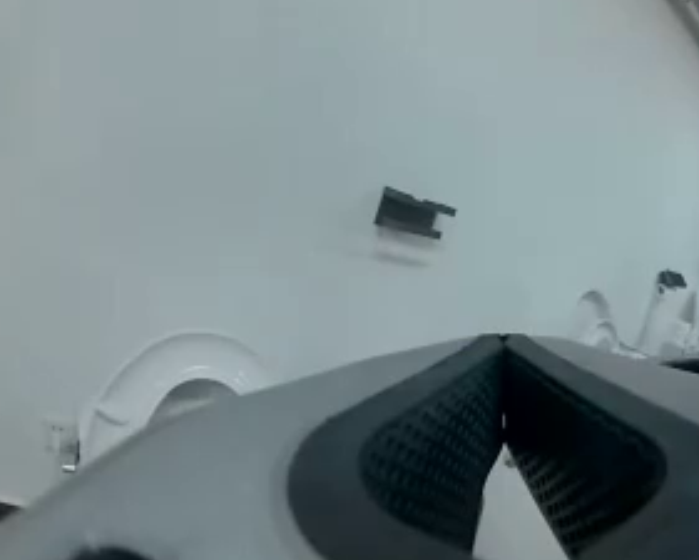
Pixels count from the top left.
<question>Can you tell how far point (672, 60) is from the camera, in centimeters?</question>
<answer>Estimated at 114.3 cm.</answer>
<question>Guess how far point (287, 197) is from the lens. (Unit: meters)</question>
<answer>It's about 0.850 m away.</answer>
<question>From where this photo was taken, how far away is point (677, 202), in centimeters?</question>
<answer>Its depth is about 146.4 cm.</answer>
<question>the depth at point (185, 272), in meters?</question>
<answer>Maybe 0.842 m.</answer>
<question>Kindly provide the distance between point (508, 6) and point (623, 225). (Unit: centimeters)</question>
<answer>Close to 106.2 cm.</answer>
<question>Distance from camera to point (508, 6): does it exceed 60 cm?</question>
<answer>Yes.</answer>
